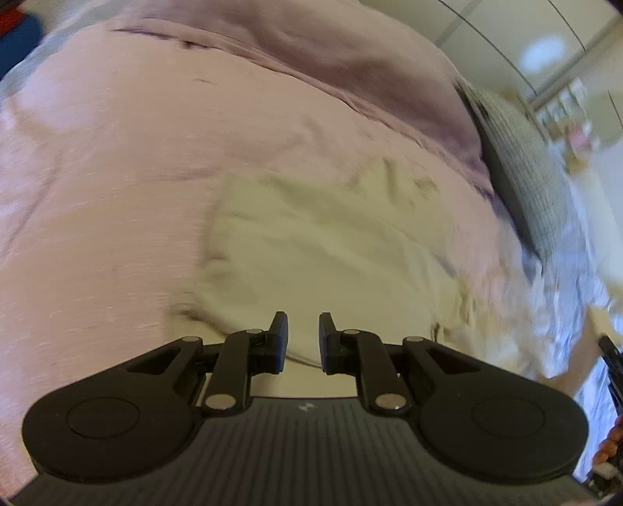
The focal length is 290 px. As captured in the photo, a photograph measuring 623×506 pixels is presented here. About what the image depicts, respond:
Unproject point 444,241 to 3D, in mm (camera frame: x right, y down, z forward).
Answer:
(193, -13, 375)

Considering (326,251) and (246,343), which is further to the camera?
(326,251)

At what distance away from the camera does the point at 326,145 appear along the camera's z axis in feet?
1.17

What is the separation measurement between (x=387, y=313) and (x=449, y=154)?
0.37 meters

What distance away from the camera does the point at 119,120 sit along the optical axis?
245 mm

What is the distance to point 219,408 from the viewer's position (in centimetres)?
5.8

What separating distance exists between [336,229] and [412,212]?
0.405 ft

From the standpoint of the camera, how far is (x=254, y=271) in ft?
0.77

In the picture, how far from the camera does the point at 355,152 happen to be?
0.38 meters

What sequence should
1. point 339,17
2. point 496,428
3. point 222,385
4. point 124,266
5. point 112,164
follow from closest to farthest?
1. point 496,428
2. point 222,385
3. point 124,266
4. point 112,164
5. point 339,17

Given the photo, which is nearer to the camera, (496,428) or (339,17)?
(496,428)

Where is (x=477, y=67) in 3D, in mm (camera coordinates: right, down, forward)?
(1136, -1216, 1397)

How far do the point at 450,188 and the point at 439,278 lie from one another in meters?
0.19

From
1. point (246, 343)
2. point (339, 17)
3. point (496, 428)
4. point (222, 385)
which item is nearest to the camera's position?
point (496, 428)

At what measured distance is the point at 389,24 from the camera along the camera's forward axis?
0.45 metres

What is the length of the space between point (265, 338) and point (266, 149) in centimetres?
25.4

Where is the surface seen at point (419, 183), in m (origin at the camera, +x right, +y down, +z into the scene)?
(0.161, -0.095, 0.386)

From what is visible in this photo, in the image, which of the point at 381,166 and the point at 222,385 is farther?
the point at 381,166

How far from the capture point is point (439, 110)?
0.44 m

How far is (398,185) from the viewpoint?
0.37 m

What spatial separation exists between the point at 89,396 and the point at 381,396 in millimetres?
73

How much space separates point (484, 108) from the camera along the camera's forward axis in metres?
0.44

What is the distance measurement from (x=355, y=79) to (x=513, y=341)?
1.662 ft
